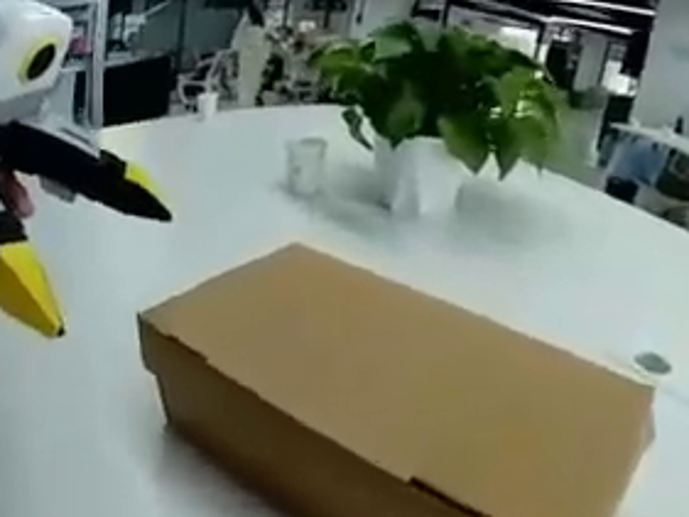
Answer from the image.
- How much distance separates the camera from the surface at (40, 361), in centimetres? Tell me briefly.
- From the viewpoint of this photo, the surface at (40, 361) is 42.0cm away.
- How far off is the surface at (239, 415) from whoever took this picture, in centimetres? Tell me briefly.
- From the viewpoint of this photo, the surface at (239, 415) is 27.8cm away.
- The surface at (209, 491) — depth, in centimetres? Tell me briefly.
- The estimated depth of the surface at (209, 491) from the camera is 30.2cm.
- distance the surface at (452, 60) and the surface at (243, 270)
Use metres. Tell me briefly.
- Taking depth into account, the surface at (452, 60) and the surface at (243, 270) are 0.448m apart.
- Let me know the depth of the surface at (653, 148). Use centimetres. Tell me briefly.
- Looking through the camera, the surface at (653, 148) is about 365.7cm away.
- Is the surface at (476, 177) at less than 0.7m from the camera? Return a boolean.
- false
